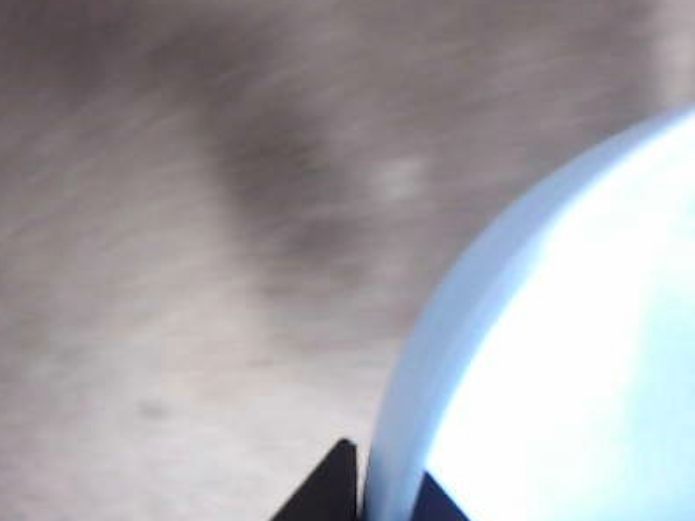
From the viewpoint of this photo, the surface at (481, 407) is 148 millimeters away.
Seen from the camera, of the surface at (379, 362) and the surface at (309, 488) the further one is the surface at (379, 362).
Of the two, the surface at (379, 11) and the surface at (692, 127), the farther is the surface at (379, 11).
Measured point to point, the surface at (379, 362) and the surface at (220, 37) are 93 millimeters apart.
The camera sees the surface at (220, 37) at a depth of 191 millimeters.
The surface at (487, 248) appears at a camera distance of 107 millimeters.
